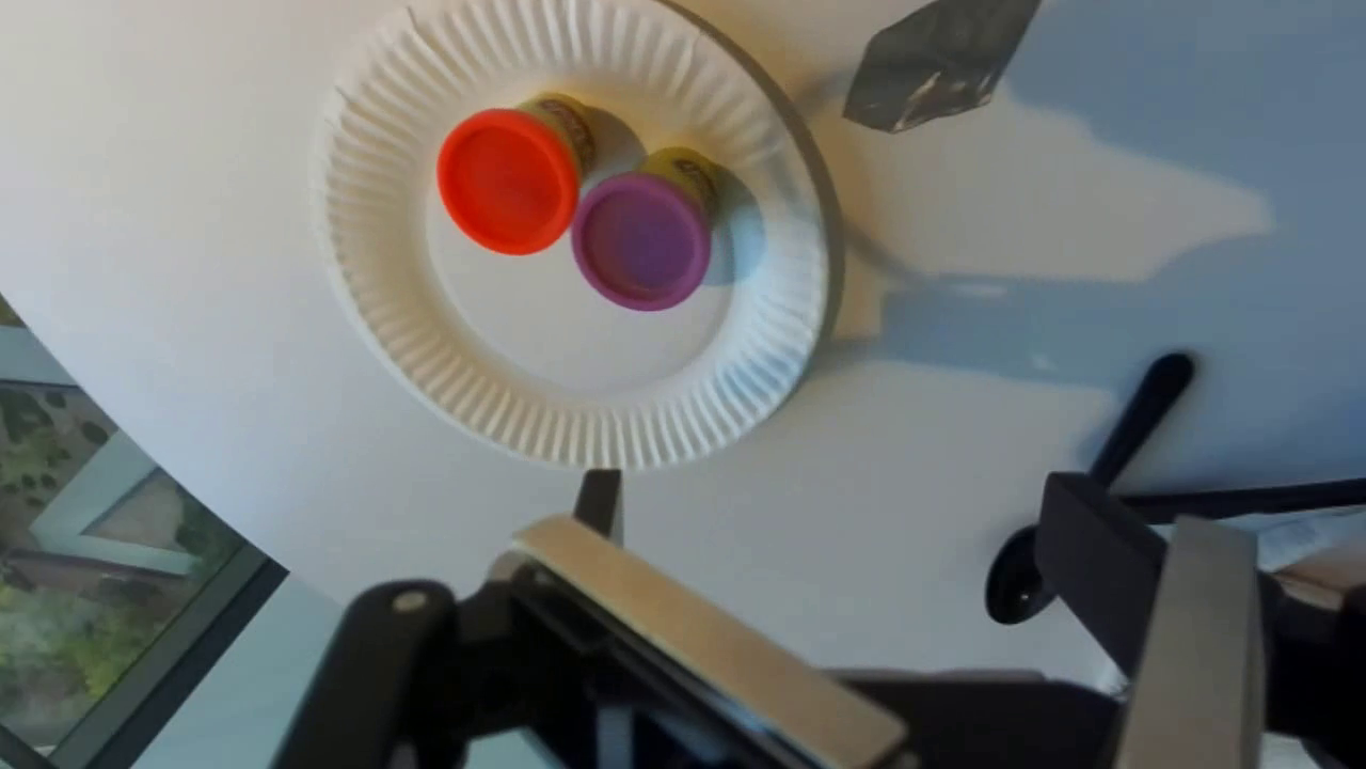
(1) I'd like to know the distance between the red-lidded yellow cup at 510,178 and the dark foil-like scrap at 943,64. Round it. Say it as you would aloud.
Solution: six inches
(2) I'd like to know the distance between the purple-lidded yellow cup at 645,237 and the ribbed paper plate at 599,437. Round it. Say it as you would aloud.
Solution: six inches
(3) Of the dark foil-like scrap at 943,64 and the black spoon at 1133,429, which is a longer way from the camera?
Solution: the black spoon
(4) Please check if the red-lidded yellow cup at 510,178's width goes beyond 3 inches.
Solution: nope
